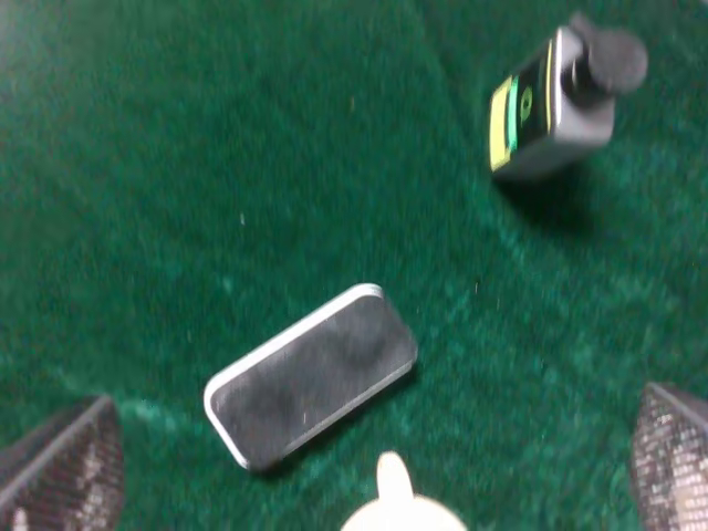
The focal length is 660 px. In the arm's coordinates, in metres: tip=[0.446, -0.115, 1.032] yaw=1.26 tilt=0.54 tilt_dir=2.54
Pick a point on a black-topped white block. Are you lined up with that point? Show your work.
Black-topped white block: pixel (310, 376)
Where the gripper would land: (280, 378)
Offset right in the image ≈ 0.018 m
Offset up in the image ≈ 0.000 m
Image right, in the arm's axes = (cos(yaw), sin(yaw)) = (cos(1.26), sin(1.26)) = (0.306, 0.952)
Image up, in the arm's axes = (-sin(yaw), cos(yaw)) = (-0.952, 0.306)
Move = offset right × image right + offset up × image up = 0.018 × (0.306, 0.952) + 0.000 × (-0.952, 0.306) = (0.006, 0.017) m
Goal = tip + move = (0.446, -0.115) + (0.006, 0.017) = (0.452, -0.098) m
Distance to move = √(0.006² + 0.017²) = 0.018 m
Lined up (within 0.02 m)? 0.018 < 0.02, so yes
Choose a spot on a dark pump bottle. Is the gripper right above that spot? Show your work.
Dark pump bottle: pixel (552, 104)
Where the gripper would land: (280, 378)
Offset right in the image ≈ 0.146 m
Offset up in the image ≈ 0.151 m
Image right, in the arm's axes = (cos(yaw), sin(yaw)) = (cos(1.26), sin(1.26)) = (0.306, 0.952)
Image up, in the arm's axes = (-sin(yaw), cos(yaw)) = (-0.952, 0.306)
Move = offset right × image right + offset up × image up = 0.146 × (0.306, 0.952) + 0.151 × (-0.952, 0.306) = (-0.099, 0.185) m
Goal = tip + move = (0.446, -0.115) + (-0.099, 0.185) = (0.347, 0.070) m
Distance to move = √((-0.099)² + 0.185²) = 0.210 m
Lined up (within 0.02 m)? 0.210 ≥ 0.02, so no
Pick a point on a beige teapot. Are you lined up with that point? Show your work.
Beige teapot: pixel (392, 505)
Where the gripper would land: (280, 378)
Offset right in the image ≈ 0.062 m
Offset up in the image ≈ -0.070 m
Image right, in the arm's axes = (cos(yaw), sin(yaw)) = (cos(1.26), sin(1.26)) = (0.306, 0.952)
Image up, in the arm's axes = (-sin(yaw), cos(yaw)) = (-0.952, 0.306)
Move = offset right × image right + offset up × image up = 0.062 × (0.306, 0.952) + (-0.070) × (-0.952, 0.306) = (0.086, 0.038) m
Goal = tip + move = (0.446, -0.115) + (0.086, 0.038) = (0.532, -0.077) m
Distance to move = √(0.086² + 0.038²) = 0.094 m
Lined up (within 0.02 m)? 0.094 ≥ 0.02, so no
